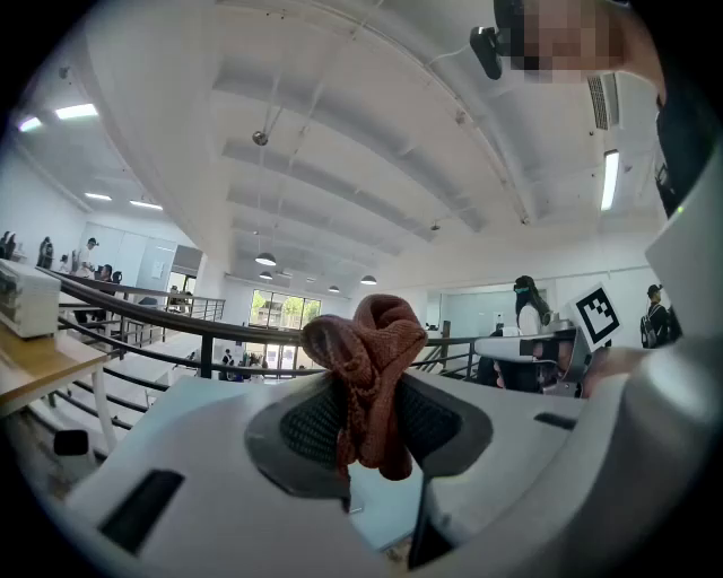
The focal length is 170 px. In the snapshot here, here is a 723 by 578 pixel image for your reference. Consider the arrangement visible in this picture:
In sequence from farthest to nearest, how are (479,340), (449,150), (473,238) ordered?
1. (473,238)
2. (449,150)
3. (479,340)

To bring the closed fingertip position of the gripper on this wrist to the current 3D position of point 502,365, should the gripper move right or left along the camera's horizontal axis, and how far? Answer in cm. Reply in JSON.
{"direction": "right", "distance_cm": 18.3}

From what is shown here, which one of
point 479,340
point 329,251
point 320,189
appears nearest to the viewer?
point 479,340

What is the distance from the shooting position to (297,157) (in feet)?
8.702

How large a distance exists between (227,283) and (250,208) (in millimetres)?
3486

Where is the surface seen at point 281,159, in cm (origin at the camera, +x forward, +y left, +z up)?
(270.4, 160.0, 252.5)

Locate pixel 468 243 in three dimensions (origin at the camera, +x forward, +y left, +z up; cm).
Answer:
(430.3, -293.2, 127.0)

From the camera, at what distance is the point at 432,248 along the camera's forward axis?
5.136m

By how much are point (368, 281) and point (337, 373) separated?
207.88 inches

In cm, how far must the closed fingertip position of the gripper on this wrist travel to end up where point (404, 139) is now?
320.1

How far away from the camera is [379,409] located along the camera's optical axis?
0.255 feet

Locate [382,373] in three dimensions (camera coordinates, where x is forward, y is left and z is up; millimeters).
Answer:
(78, -9, -41)

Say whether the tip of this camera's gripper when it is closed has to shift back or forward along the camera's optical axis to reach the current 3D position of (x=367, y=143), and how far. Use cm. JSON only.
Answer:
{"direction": "forward", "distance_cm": 201.0}

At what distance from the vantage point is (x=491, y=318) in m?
4.920

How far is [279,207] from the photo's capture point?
3.990 m

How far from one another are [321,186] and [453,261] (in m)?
3.964

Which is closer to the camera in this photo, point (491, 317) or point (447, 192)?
point (447, 192)

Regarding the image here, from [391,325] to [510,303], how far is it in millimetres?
6602

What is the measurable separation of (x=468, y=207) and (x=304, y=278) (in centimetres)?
619.9

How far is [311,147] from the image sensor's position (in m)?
2.427

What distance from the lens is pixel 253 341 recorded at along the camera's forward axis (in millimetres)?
816

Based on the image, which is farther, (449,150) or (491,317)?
(491,317)

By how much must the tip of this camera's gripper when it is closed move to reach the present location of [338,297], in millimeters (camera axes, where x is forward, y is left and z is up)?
(7349, 1121, -347)

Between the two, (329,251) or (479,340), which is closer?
(479,340)

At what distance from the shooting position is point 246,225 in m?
4.656

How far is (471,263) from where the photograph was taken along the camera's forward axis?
4.194m

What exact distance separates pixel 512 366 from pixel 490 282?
4705 mm
